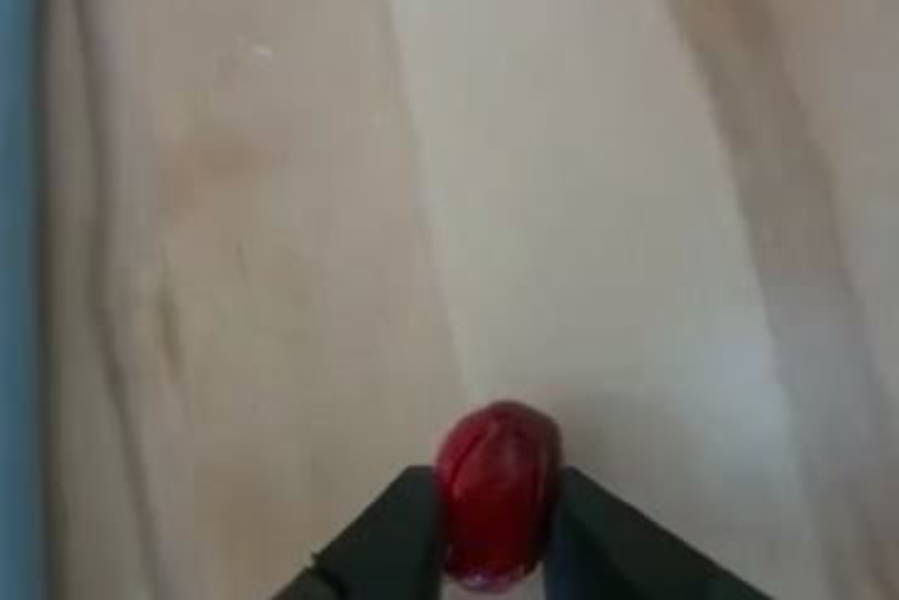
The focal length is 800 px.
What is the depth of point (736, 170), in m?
0.118
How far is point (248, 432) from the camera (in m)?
0.124
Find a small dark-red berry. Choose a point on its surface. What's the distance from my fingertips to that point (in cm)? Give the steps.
Where the fingertips would meet: pixel (489, 504), depth ≈ 11.0 cm
Small dark-red berry: pixel (498, 495), depth ≈ 10.1 cm
Ahead = object depth - fingertip depth = 10.1 - 11.0 = -0.9 cm
Right of the fingertips ≈ 0.0 cm
Down from the fingertips ≈ -0.3 cm
Distance = √(ahead² + right² + down²) = √((-0.9)² + 0.0² + (-0.3)²) = 0.9 cm
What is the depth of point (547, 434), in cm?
10.6
